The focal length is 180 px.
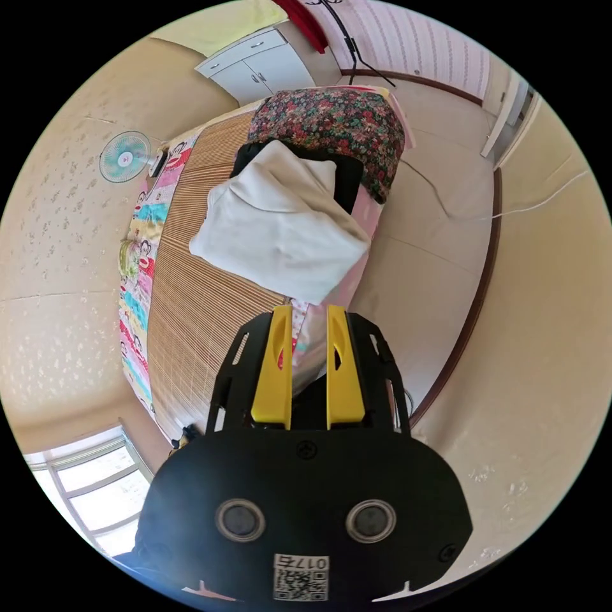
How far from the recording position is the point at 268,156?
0.760 ft

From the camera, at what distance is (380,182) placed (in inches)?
12.08

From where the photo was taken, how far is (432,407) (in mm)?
698

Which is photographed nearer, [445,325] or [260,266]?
[260,266]

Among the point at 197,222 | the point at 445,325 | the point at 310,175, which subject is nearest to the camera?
the point at 310,175

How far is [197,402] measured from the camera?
0.57 metres

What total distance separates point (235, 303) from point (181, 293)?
0.948 ft

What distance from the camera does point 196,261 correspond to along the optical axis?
0.50m

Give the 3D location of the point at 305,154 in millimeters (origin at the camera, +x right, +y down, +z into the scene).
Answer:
(-4, -294, 257)

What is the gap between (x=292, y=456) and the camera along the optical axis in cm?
4.3

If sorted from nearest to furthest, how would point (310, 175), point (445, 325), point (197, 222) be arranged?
1. point (310, 175)
2. point (197, 222)
3. point (445, 325)

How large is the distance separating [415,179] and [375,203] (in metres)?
0.62

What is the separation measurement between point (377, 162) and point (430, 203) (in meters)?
0.63

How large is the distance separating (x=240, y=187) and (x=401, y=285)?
76.7 cm

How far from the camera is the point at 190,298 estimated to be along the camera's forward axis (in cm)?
52.2

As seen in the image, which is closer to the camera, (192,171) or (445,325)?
(192,171)

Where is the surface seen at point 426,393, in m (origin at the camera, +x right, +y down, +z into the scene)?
(0.613, 0.411, 0.743)

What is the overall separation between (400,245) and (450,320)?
431 mm

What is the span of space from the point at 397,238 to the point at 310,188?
0.68 meters

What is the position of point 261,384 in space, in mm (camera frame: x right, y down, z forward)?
(-19, 30, 71)

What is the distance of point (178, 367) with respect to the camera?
60.2 centimetres

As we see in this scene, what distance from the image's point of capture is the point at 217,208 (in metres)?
0.27
